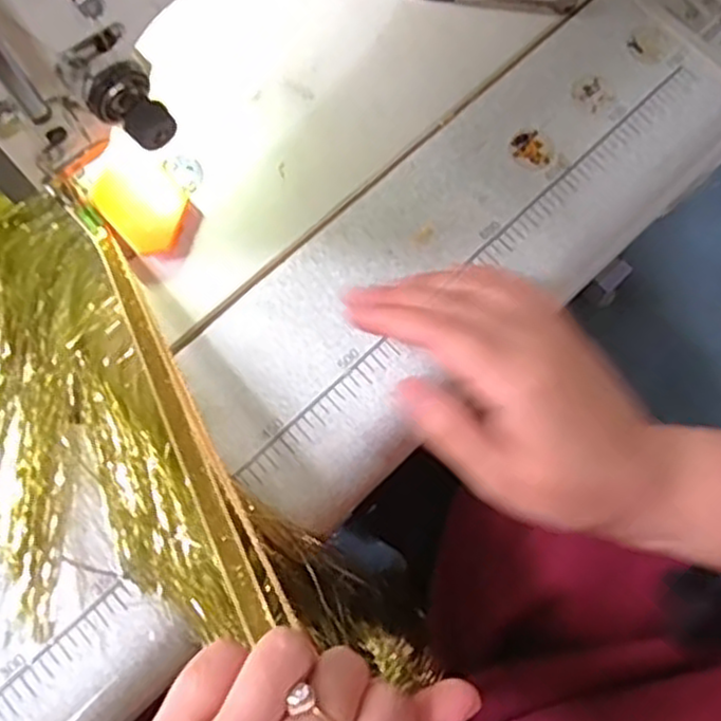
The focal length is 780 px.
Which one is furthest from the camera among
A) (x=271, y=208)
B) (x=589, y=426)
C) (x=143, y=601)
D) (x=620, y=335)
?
(x=620, y=335)

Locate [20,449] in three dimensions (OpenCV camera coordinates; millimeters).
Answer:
(-159, 42, 372)

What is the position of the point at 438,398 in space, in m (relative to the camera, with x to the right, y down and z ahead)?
(0.032, 0.015, 0.315)

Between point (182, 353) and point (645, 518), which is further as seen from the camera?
point (182, 353)

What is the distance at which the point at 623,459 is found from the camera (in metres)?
0.312

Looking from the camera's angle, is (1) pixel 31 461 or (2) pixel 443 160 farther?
(2) pixel 443 160

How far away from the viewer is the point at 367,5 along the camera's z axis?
44.1 centimetres

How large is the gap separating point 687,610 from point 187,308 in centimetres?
30.6

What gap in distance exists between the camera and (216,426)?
0.379 m

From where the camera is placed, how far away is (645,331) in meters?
1.074

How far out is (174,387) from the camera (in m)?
0.346

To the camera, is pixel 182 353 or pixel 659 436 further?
pixel 182 353

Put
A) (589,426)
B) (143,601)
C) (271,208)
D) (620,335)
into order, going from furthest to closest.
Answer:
1. (620,335)
2. (271,208)
3. (143,601)
4. (589,426)

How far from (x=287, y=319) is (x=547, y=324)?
0.133 meters

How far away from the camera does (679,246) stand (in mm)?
1117

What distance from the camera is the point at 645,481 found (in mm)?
312

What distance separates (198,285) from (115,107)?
0.124 m

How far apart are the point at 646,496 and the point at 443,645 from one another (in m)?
0.184

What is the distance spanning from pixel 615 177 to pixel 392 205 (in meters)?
0.122

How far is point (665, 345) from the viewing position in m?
1.067

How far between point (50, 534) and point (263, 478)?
99mm

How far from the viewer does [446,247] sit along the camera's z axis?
15.79 inches

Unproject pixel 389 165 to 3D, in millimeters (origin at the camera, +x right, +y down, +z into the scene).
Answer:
(16, -104, 411)
